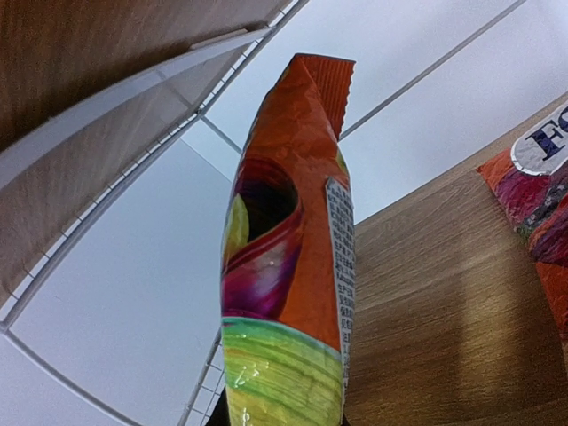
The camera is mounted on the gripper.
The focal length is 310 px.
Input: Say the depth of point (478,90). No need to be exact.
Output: 323 mm.
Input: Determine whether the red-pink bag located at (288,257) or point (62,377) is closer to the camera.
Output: The red-pink bag located at (288,257).
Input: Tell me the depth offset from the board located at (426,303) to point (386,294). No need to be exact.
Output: 30 mm.
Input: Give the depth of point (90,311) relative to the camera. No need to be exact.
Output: 429 mm.
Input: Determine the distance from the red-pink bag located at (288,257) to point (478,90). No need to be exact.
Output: 409 mm.
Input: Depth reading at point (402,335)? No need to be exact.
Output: 142 mm.
